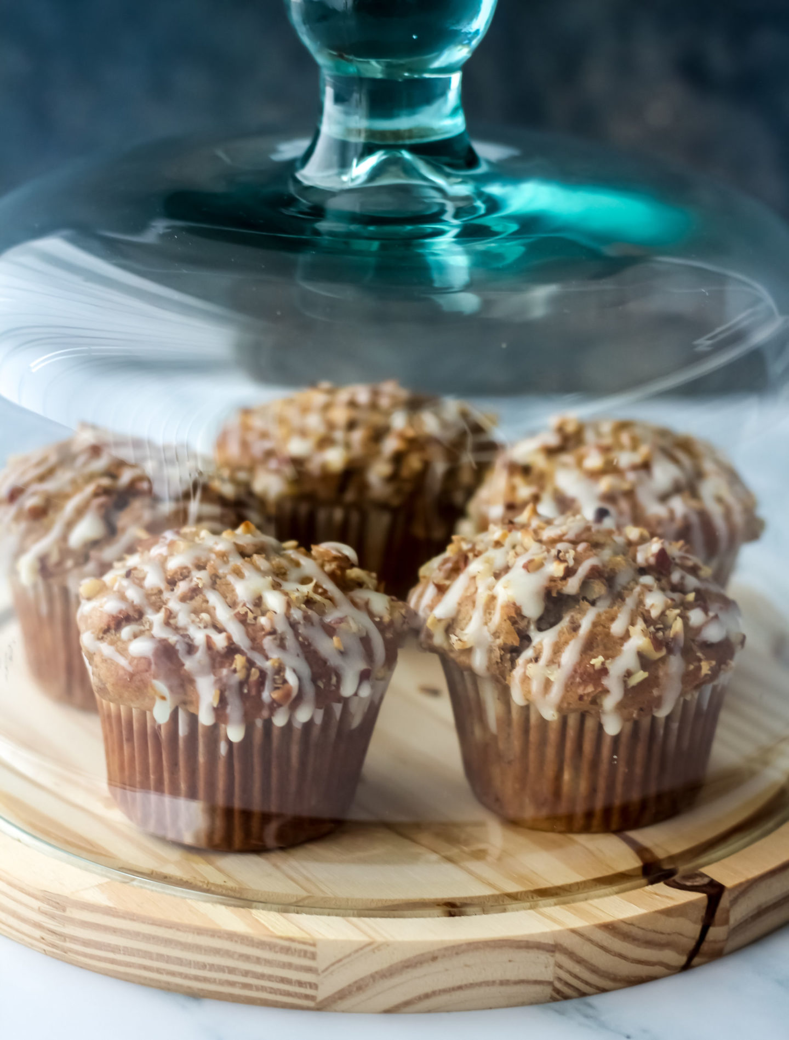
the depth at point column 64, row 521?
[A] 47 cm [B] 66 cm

A

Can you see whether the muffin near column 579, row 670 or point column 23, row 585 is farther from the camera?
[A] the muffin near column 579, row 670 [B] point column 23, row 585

B

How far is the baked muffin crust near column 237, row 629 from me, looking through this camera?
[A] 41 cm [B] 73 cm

A

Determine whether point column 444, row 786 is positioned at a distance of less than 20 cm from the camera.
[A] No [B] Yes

A

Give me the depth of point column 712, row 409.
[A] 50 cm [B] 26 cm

A

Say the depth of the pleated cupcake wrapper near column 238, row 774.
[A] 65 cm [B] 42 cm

B

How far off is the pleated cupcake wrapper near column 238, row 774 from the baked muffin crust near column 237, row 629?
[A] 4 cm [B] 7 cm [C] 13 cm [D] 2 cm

A

